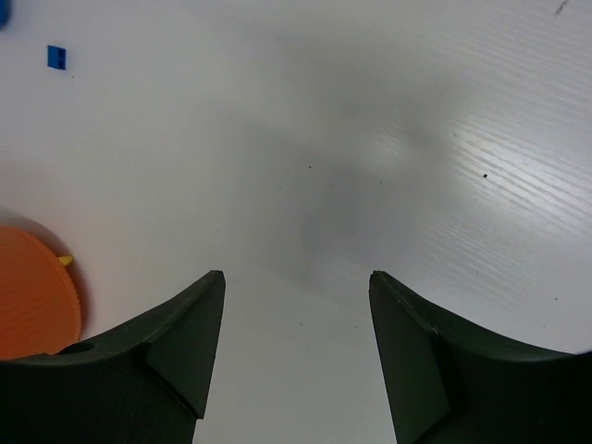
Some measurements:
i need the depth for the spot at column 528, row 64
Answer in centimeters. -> Somewhere near 19.2 cm.
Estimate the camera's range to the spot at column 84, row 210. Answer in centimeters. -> The spot at column 84, row 210 sits about 31.1 cm away.
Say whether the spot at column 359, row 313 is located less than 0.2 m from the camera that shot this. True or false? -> false
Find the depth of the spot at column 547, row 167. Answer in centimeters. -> About 20.1 cm.
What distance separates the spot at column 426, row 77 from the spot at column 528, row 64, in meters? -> Close to 0.052 m.
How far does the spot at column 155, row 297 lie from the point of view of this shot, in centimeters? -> I'd say 31.1 cm.
